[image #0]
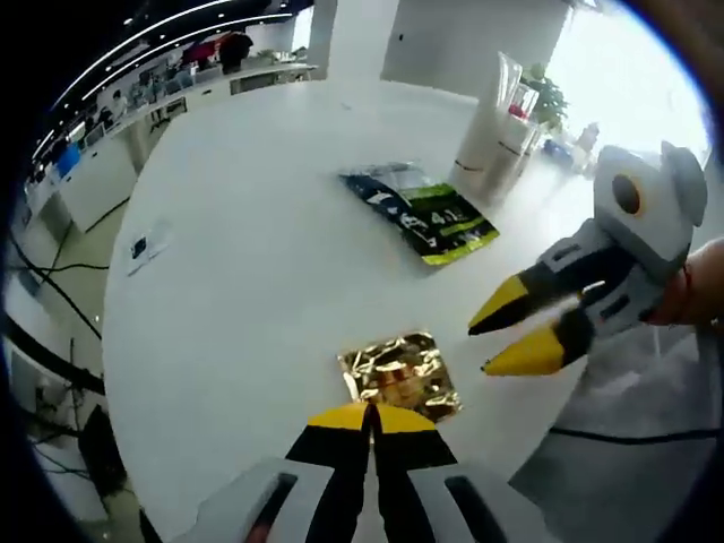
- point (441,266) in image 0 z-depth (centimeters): 19.6
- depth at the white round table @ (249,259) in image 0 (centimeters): 17.3
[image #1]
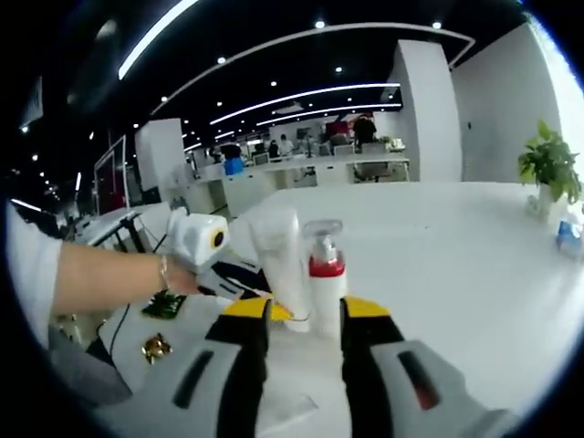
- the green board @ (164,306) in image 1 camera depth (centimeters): 30.3
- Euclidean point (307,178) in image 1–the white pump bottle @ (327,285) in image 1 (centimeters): 359.3
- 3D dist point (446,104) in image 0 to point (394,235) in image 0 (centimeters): 77.2
